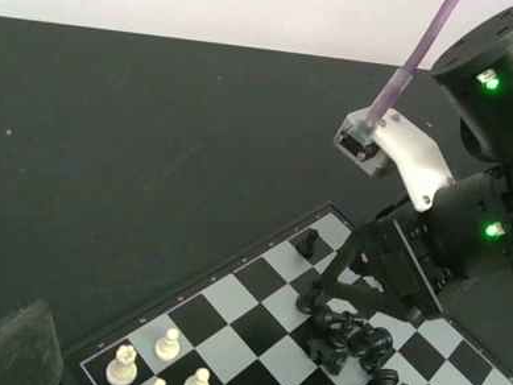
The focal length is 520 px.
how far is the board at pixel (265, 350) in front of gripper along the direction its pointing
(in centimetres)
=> 19.8 centimetres
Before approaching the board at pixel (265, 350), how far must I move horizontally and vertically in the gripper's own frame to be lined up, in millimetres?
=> left 23 millimetres, then down 205 millimetres
